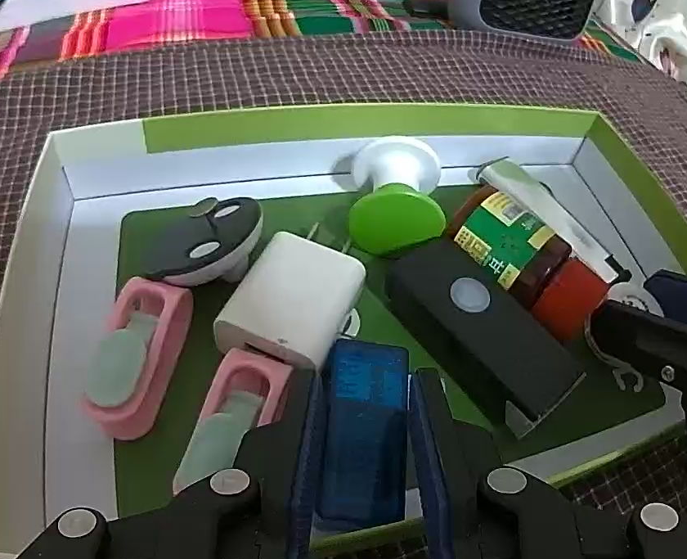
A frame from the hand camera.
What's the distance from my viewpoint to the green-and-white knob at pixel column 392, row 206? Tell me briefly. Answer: About 159 mm.
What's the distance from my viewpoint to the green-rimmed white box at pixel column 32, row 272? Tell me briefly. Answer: About 135 mm.
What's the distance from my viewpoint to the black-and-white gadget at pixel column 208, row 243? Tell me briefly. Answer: About 148 mm.
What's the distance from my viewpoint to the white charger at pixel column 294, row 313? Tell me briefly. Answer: About 139 mm.
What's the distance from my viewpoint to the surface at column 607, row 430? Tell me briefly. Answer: About 147 mm.
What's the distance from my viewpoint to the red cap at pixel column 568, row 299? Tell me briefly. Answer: About 147 mm.
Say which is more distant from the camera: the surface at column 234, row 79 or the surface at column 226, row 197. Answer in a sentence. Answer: The surface at column 234, row 79 is the farther one.
